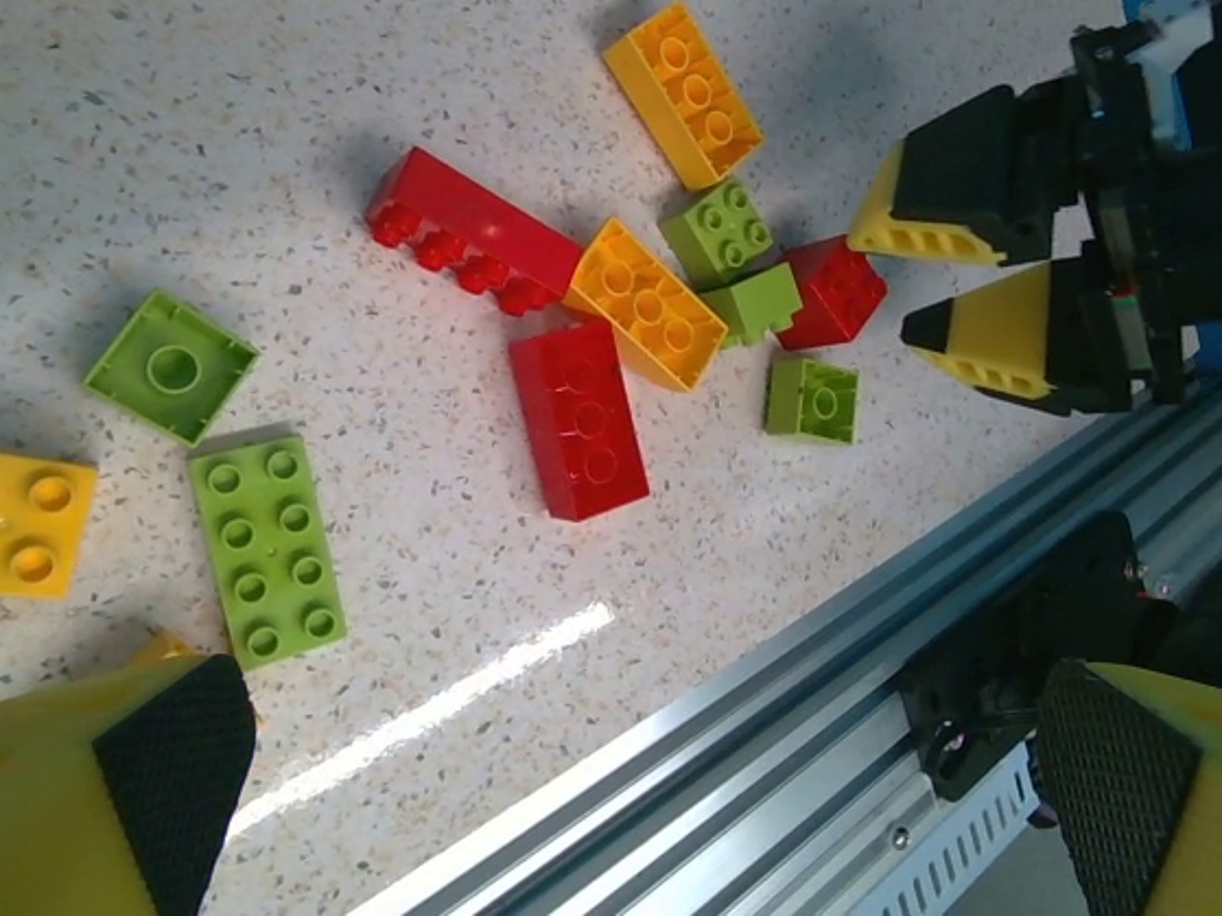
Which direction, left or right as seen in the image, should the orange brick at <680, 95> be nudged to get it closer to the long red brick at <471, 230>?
Left
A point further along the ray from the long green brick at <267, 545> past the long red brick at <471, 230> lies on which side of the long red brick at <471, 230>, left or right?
Right
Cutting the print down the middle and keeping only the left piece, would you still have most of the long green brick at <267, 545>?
Yes
